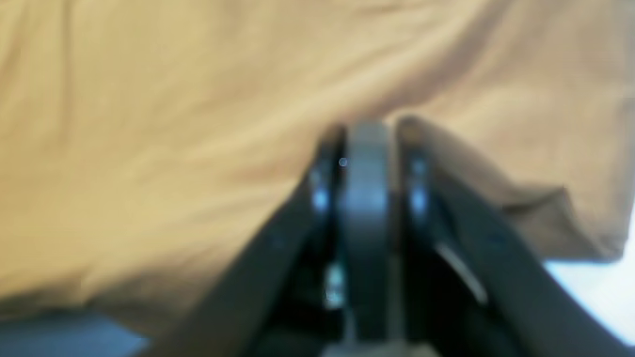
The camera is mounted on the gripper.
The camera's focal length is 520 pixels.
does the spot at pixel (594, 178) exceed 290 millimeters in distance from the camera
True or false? false
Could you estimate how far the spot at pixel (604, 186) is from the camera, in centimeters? 15.4 centimeters
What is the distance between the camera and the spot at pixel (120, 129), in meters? 0.267 meters
